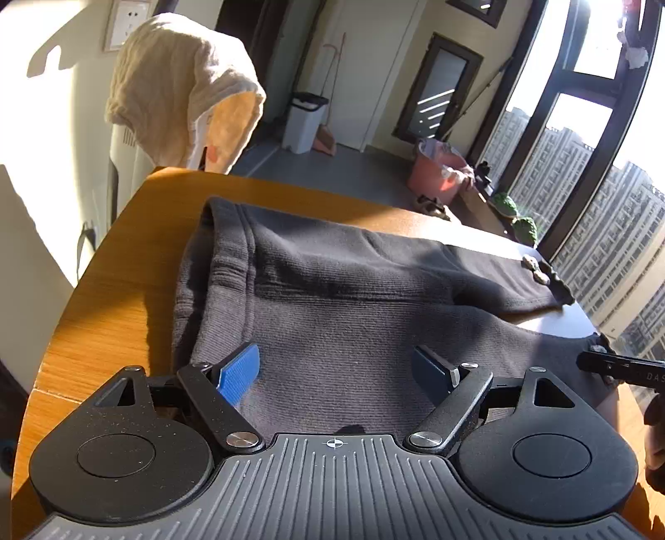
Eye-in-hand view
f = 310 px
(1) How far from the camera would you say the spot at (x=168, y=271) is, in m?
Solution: I'd say 0.192 m.
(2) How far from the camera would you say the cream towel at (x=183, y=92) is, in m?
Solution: I'd say 0.263 m.
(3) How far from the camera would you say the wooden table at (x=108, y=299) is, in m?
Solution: I'd say 0.157 m.
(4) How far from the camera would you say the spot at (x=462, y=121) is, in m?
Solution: I'd say 2.145 m.
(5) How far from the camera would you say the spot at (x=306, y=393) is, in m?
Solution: I'd say 0.149 m.
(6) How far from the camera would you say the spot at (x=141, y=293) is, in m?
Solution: I'd say 0.170 m.
